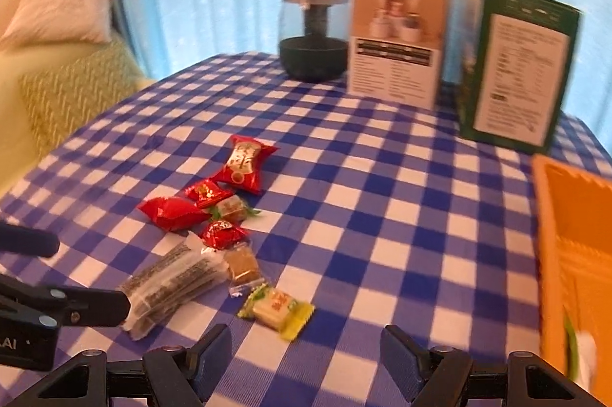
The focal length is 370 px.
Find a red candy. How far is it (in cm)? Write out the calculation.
Pixel: (172, 213)
Endpoints: (173, 196), (175, 230)
Apparent size = sqrt((175 - 173)^2 + (230 - 196)^2) = 34 px
Real size: about 2.8 cm
Depth = focal length * real size / apparent size = 370 * 2.8 / 34 = 30.5 cm
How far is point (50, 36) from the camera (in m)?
0.90
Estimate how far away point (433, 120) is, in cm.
46.0
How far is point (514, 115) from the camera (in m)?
0.37
